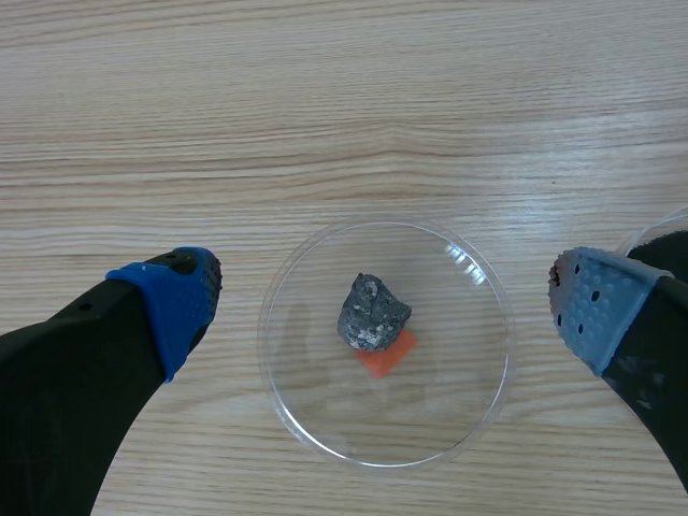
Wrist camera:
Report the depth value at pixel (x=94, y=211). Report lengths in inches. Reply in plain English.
From where the picture was taken, pixel (x=94, y=211) is about 7.7 in away.
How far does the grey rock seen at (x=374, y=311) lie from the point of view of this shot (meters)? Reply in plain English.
From where the picture was taken, the grey rock seen at (x=374, y=311) is about 0.149 m away.
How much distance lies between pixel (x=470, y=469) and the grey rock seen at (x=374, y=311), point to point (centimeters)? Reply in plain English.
As the crow flies, pixel (x=470, y=469) to the grey rock seen at (x=374, y=311) is 6.8 cm.
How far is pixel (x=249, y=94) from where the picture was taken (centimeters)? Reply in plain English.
Pixel (x=249, y=94) appears at a camera distance of 19.8 cm.
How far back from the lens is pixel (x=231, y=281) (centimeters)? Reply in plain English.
The range from the camera to pixel (x=231, y=281) is 17.9 cm.
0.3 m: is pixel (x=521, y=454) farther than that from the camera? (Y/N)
N.
